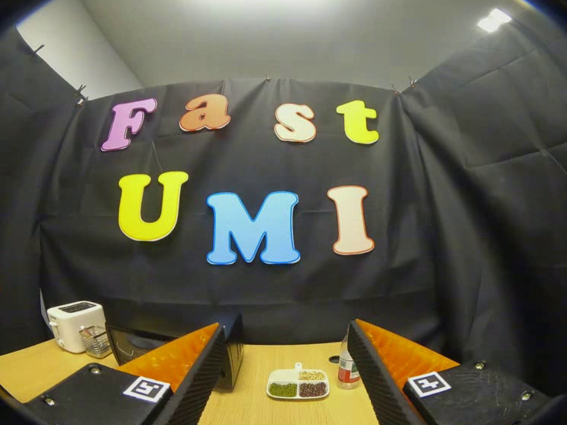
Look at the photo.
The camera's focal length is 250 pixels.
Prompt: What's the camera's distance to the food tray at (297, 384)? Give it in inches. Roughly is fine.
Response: roughly 18 in

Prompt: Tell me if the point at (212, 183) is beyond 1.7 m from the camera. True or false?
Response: false

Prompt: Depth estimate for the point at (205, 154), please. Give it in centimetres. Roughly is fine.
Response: roughly 94 cm

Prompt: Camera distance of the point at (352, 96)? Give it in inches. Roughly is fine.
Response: roughly 43 in

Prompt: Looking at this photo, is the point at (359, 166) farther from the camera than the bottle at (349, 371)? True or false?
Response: true

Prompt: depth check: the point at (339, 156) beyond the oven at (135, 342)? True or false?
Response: true

